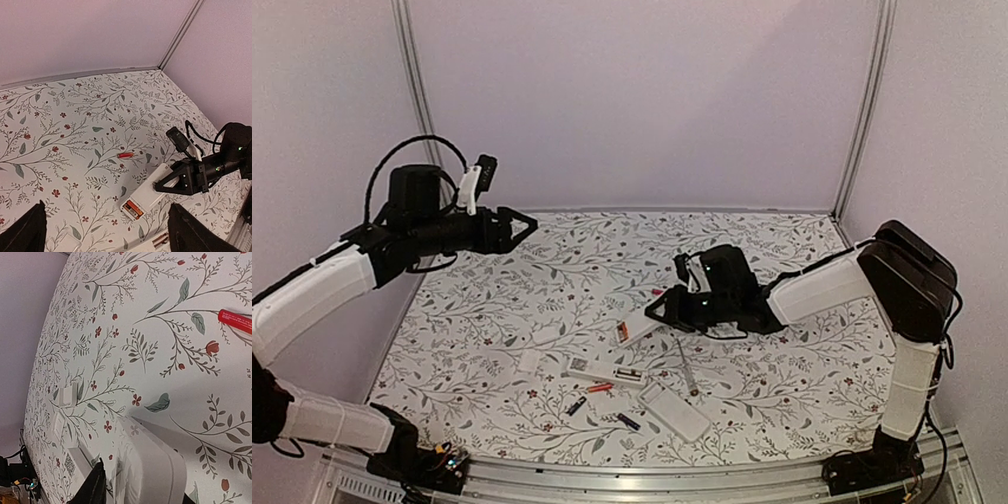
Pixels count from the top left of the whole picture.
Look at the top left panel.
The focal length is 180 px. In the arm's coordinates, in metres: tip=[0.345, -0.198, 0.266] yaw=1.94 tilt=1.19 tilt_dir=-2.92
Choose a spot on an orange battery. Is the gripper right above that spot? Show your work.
Orange battery: pixel (134, 209)
Where the gripper would land: (59, 238)
Gap right in the image ≈ 0.148 m
Gap up in the image ≈ 0.069 m
Image right, in the arm's axes = (cos(yaw), sin(yaw)) = (cos(1.94), sin(1.94)) = (-0.361, 0.933)
Image up, in the arm's axes = (-sin(yaw), cos(yaw)) = (-0.933, -0.361)
Move = gap right * image right + gap up * image up = 0.148 * (-0.361, 0.933) + 0.069 * (-0.933, -0.361) = (-0.118, 0.113) m
Target = tip + move = (0.345, -0.198) + (-0.118, 0.113) = (0.227, -0.085) m
Length of the move = sqrt((-0.118)^2 + 0.113^2) = 0.163 m
Lined up (within 0.02 m)? 0.163 >= 0.02, so no
